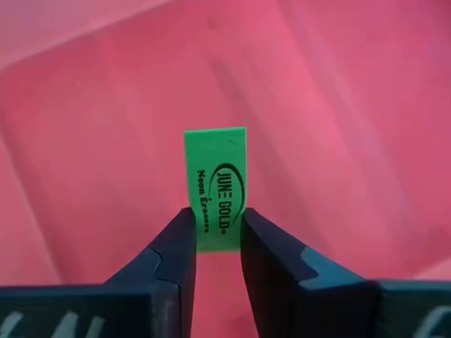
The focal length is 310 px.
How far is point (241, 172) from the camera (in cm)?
9.4
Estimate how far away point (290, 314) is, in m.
0.063
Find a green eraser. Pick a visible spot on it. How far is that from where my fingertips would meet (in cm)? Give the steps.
Where the fingertips would meet: at (221, 222), depth ≈ 10.9 cm
Green eraser: at (216, 145), depth ≈ 9.2 cm
Forward = object depth − fingertip depth = 9.2 − 10.9 = -1.7 cm
Right of the fingertips ≈ -0.3 cm
Down from the fingertips ≈ -2.6 cm
Straight-line distance = √(forward² + right² + down²) = √((-1.7)² + (-0.3)² + (-2.6)²) = 3.1 cm
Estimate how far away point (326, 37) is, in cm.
14.9
